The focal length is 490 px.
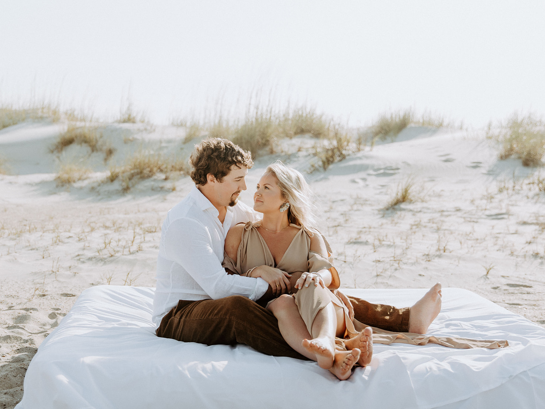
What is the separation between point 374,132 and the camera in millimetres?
15996

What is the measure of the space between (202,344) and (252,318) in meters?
0.38

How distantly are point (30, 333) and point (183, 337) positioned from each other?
62.1 inches

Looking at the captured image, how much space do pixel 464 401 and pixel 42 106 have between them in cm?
1763

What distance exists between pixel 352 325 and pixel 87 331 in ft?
5.33

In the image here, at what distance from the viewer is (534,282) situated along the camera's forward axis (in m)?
5.07

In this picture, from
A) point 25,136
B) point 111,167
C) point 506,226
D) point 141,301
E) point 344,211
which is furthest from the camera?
point 25,136

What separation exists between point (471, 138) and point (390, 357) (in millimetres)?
11090

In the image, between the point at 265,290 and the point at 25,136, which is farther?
the point at 25,136

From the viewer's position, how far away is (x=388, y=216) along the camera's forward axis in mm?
8096

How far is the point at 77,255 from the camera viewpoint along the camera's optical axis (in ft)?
19.5

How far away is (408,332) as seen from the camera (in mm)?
3133

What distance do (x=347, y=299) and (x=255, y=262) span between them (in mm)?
636

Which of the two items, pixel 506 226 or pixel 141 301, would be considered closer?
pixel 141 301

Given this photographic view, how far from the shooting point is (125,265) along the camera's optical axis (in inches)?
222

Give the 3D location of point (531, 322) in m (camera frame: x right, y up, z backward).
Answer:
(1.73, -0.78, -3.21)

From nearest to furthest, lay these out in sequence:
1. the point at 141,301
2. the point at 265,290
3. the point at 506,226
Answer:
the point at 265,290, the point at 141,301, the point at 506,226

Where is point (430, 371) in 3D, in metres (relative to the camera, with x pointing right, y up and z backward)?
(0.80, -0.84, -2.44)

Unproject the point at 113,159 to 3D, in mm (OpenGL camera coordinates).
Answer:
(-4314, 1228, -13209)

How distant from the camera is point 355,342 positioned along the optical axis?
8.25 feet

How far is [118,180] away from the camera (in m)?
10.9

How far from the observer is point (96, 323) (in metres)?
3.23

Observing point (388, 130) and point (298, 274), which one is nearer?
point (298, 274)
